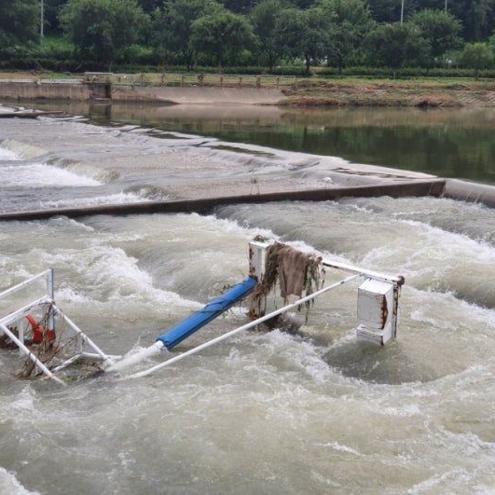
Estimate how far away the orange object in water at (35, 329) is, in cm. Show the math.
Opposite edges: (30, 314), (36, 344)
True size ≈ 33.2 cm
Size in the image = √((36 - 30)² + (344 - 314)²) = 31 px
Focal length ≈ 850 px
Distance = focal length · true size / size in the image = 850 · 33.2 / 31 = 910.3 cm
